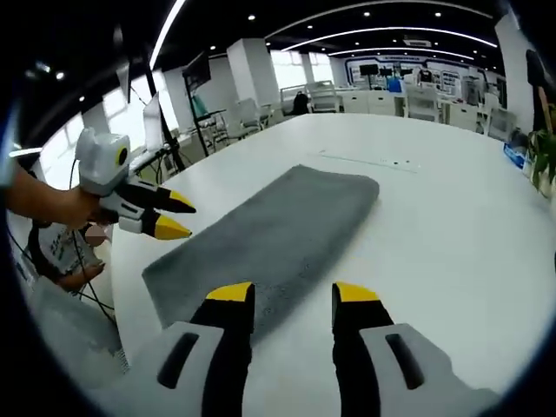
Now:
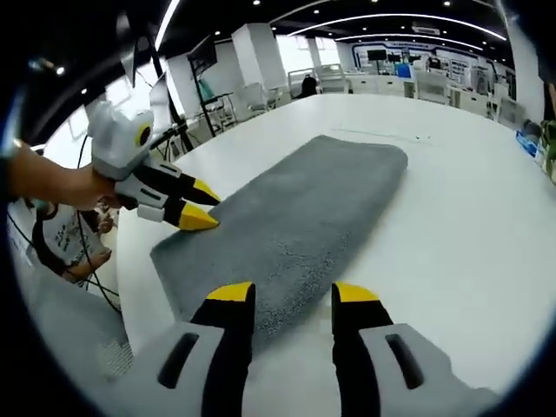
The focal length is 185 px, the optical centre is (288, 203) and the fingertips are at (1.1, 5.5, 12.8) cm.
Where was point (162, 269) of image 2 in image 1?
[153, 288]
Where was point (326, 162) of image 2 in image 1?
[300, 194]
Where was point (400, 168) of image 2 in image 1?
[371, 198]
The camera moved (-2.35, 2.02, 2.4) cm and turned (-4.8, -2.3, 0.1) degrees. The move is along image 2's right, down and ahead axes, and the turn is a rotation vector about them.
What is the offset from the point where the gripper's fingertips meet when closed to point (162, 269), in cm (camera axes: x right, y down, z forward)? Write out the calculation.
In image 1: (153, 288)
Lens distortion: too large to triangulate
Depth by eye ≈ 16.5 cm
Right of the camera ≈ -14.3 cm
Down from the camera ≈ 7.6 cm
From the fingertips = (right, down, depth) − fingertips = (-14.3, 7.6, 16.5) − (1.1, 5.5, 12.8) = (-15.4, 2.1, 3.7) cm
Is that point where the fingertips would close? no
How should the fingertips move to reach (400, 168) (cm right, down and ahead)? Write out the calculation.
In image 1: (371, 198)
Lens distortion: too large to triangulate
Depth by eye ≈ 21.2 cm
Right of the camera ≈ 15.2 cm
Down from the camera ≈ -4.7 cm
From the fingertips = (right, down, depth) − fingertips = (15.2, -4.7, 21.2) − (1.1, 5.5, 12.8) = (14.1, -10.2, 8.4) cm
Is that point where the fingertips would close? no
